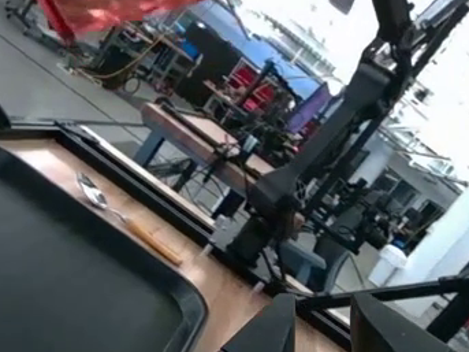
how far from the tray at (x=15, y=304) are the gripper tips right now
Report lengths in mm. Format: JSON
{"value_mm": 340}
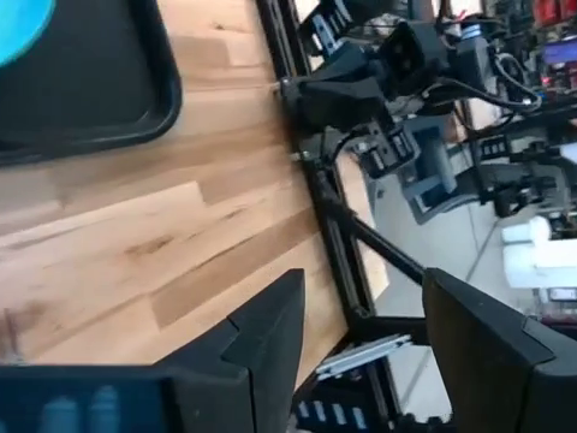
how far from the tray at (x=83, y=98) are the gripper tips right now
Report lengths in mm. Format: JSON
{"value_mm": 364}
